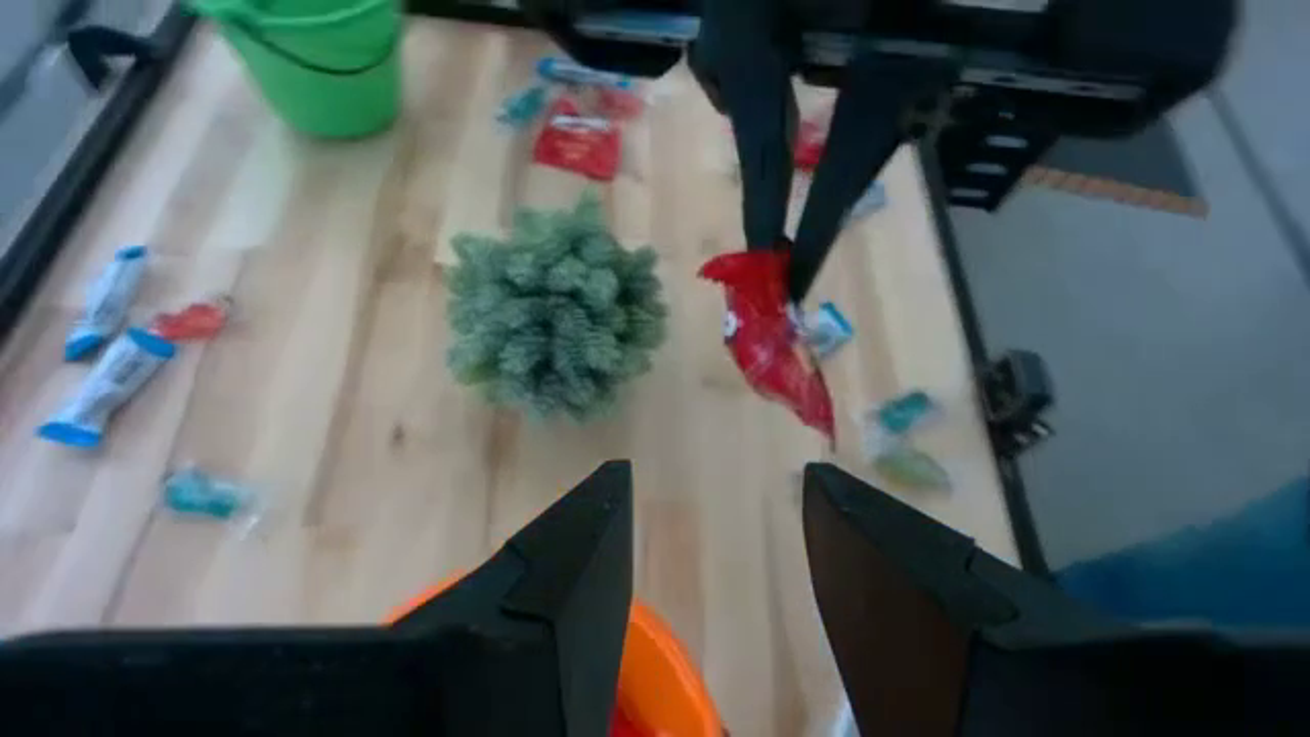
Q1. Going from the red candy packet at (580, 144) to the orange bucket at (666, 705), what are the camera-frame left/right, up/down and forward/back distances? Measure in meters. Count left and up and forward as positive. Return JSON.
A1. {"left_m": -0.077, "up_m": -0.368, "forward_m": -0.307}

Q2. Is the measured width of the red candy packet above 0.03 m? Return JSON.
A2. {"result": true}

